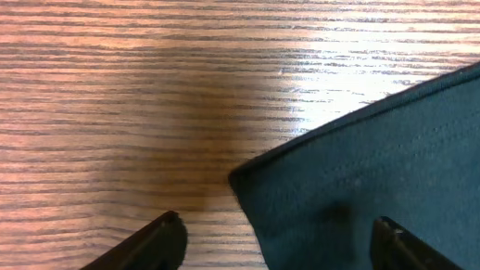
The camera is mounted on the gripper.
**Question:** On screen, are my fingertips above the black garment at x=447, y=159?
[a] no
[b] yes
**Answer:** a

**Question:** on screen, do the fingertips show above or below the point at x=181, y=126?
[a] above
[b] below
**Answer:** b

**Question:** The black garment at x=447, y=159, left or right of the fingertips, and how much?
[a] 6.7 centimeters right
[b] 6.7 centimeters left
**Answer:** a

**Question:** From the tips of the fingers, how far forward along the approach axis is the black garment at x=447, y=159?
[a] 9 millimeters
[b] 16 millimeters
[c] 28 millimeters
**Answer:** c

